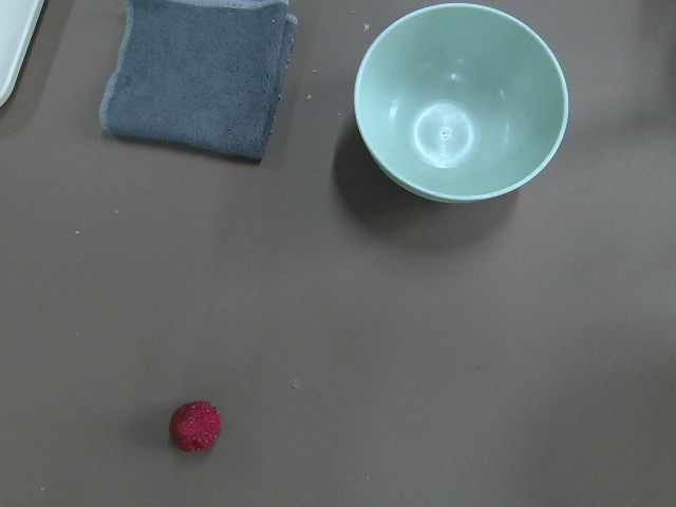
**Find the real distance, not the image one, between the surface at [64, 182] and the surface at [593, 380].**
Roughly 40.3cm.

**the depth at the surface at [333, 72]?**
37.3cm.

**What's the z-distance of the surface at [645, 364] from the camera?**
Around 33.3cm.

